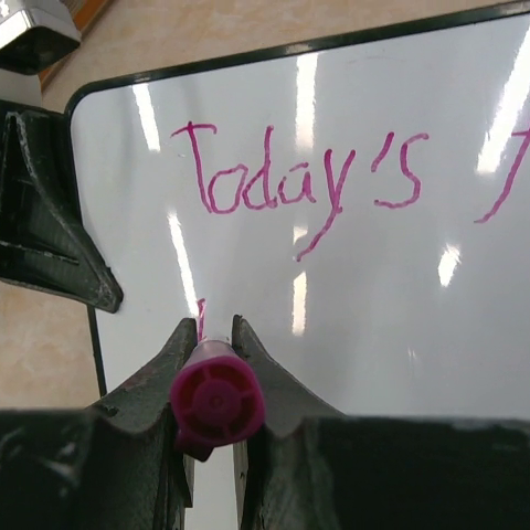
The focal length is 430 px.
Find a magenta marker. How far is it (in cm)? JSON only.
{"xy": [218, 403], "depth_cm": 7.1}
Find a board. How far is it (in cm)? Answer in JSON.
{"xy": [364, 192], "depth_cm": 19.6}
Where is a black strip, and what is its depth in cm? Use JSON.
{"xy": [425, 27], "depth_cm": 17.8}
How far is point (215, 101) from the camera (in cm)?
21.3
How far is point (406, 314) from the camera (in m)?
0.197
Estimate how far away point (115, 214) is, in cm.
25.0
